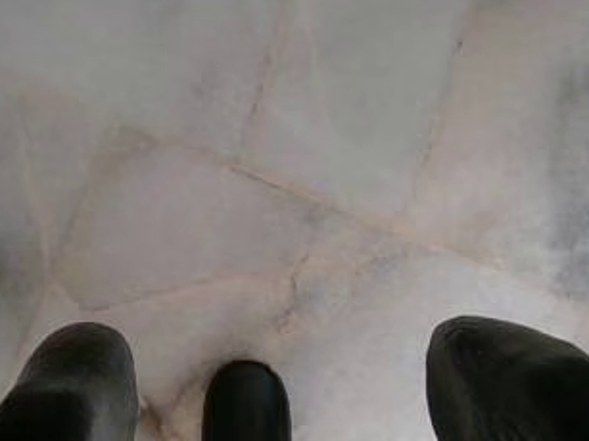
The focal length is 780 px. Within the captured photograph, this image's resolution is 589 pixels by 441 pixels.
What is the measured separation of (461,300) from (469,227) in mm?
61

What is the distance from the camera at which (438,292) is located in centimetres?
65.5

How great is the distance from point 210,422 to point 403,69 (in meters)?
0.334

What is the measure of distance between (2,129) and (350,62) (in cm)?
30.2

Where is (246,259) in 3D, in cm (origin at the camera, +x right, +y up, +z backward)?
(-4.1, -3.4, -64.9)

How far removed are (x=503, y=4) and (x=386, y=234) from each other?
0.217m

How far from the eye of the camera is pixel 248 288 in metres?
0.645

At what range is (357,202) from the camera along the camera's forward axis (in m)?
0.661

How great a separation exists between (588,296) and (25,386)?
0.648 m

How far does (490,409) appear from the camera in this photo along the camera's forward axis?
85mm

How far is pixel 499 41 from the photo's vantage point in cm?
68.7

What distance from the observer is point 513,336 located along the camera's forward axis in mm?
93

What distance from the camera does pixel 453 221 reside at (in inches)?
26.14

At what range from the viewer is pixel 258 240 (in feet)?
2.138

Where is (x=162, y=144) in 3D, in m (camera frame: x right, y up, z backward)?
(-0.113, 0.064, -0.659)

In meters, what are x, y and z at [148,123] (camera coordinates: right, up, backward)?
(-0.125, 0.082, -0.661)

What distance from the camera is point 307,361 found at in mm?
639

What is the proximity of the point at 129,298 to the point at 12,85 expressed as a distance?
0.695ft
